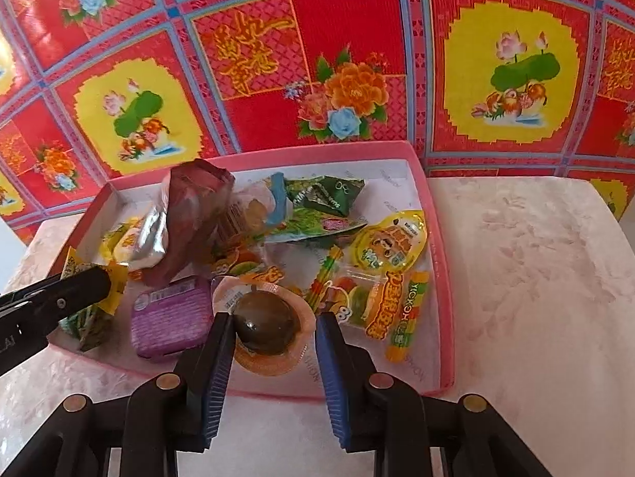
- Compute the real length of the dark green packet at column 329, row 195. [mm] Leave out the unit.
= 46
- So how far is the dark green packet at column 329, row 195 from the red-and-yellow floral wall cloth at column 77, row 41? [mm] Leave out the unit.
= 223
